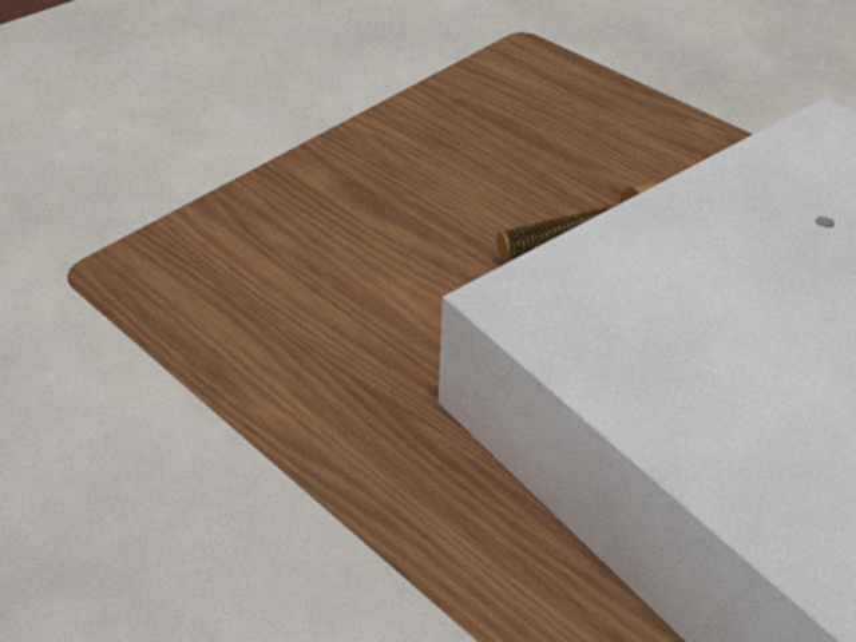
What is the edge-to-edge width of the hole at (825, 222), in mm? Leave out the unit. 6
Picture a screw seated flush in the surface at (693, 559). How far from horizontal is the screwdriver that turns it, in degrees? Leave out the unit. 0
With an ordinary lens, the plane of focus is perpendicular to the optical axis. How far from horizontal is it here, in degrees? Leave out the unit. 46
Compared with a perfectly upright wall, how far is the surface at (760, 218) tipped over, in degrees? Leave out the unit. 90
